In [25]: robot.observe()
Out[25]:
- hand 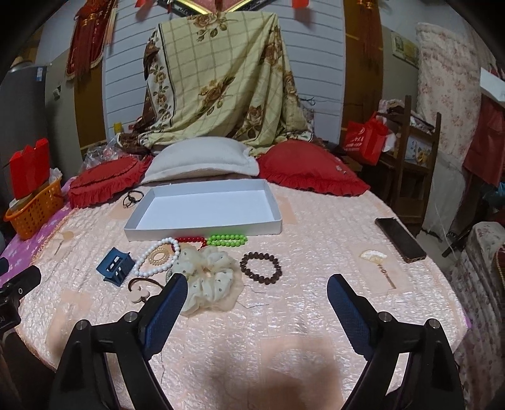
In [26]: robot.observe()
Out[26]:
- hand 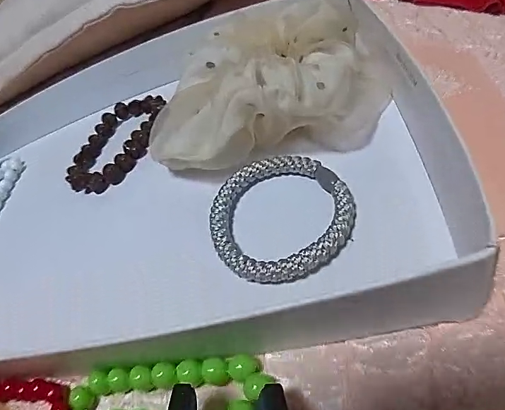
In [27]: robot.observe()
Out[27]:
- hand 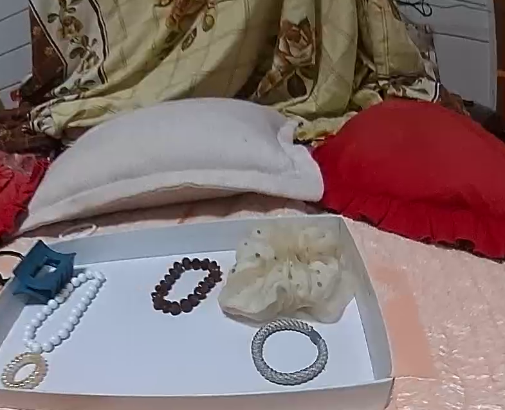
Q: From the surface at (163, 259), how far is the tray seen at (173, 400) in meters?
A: 0.210 m
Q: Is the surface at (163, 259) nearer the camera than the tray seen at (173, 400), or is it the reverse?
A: the tray seen at (173, 400)
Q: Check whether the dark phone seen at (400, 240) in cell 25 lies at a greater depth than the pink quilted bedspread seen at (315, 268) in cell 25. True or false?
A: true
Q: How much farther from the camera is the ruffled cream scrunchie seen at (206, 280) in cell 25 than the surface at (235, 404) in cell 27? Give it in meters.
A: 0.041 m
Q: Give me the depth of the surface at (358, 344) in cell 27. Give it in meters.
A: 0.284 m
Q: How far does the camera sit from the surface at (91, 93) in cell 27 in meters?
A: 0.976 m
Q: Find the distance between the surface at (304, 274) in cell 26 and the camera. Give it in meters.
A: 0.151 m
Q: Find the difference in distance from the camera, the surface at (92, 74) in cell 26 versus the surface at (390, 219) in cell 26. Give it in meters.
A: 0.129 m
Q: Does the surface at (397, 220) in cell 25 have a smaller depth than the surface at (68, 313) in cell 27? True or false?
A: false
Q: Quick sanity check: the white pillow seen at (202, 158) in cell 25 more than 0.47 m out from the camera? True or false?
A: true
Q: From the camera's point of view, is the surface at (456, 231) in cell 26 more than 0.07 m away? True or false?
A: true
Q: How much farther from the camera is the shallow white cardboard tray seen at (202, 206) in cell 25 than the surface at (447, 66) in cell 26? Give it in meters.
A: 0.266 m
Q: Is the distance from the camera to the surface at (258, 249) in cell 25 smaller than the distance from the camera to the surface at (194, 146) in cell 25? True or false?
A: true
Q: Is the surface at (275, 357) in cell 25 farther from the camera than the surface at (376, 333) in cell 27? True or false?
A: false
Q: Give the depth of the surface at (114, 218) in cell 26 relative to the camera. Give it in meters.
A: 0.206 m
